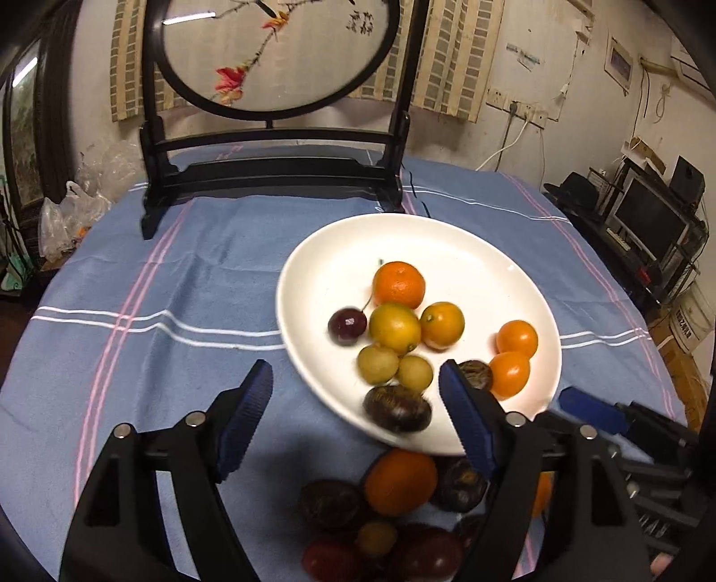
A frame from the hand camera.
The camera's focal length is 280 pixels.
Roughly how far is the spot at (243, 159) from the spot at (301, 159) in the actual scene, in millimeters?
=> Estimated: 82 mm.
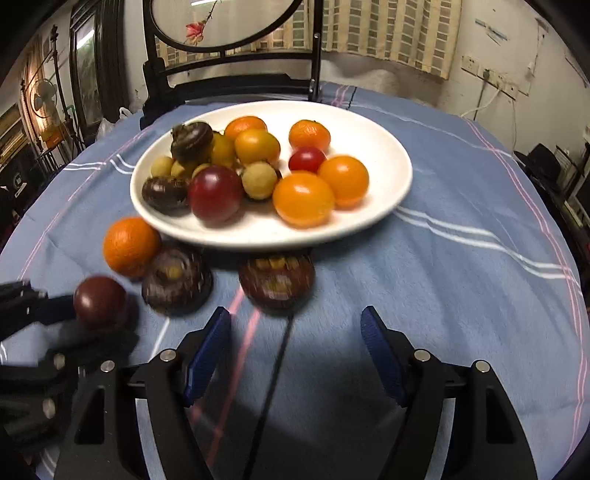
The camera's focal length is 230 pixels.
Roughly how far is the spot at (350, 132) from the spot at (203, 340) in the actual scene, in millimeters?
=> Estimated: 248 mm.
